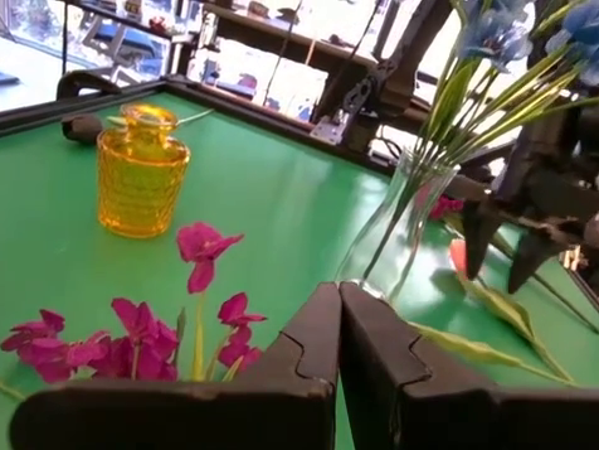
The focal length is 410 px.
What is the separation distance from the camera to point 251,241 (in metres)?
0.409

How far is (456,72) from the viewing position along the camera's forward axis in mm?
232

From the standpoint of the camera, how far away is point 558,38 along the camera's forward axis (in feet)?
0.744

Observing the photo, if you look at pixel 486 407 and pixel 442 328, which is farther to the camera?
pixel 442 328

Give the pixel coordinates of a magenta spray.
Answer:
[136,339]

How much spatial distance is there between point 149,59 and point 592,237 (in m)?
3.265

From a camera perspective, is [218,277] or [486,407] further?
[218,277]

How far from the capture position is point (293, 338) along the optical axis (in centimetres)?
7.1

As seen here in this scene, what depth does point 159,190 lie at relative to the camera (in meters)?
0.334

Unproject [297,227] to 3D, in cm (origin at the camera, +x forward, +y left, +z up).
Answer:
(46.4, 0.3, -0.3)

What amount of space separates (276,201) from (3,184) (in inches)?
11.00

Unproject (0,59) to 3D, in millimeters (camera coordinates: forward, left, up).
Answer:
(3141, 2361, 1301)

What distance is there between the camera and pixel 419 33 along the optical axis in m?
0.622

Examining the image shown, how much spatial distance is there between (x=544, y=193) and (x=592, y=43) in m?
0.217

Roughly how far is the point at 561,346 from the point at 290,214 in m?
0.325

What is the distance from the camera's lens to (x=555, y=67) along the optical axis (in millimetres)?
243

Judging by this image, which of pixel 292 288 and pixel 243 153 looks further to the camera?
pixel 243 153

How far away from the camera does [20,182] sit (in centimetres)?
36.2
